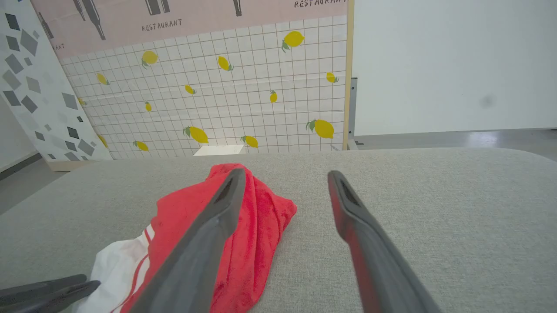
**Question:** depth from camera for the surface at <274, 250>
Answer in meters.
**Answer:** From the lens, the surface at <274, 250> is about 0.225 m away.

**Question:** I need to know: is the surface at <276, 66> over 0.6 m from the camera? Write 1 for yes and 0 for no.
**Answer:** 1

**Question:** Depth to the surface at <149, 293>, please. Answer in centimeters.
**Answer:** Measured from the camera, the surface at <149, 293> is 5.2 cm away.

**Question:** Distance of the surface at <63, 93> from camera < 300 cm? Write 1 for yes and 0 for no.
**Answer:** 1

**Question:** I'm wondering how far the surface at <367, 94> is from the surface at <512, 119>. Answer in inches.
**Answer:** Measured point to point, the surface at <512, 119> and the surface at <367, 94> are 27.6 in apart.

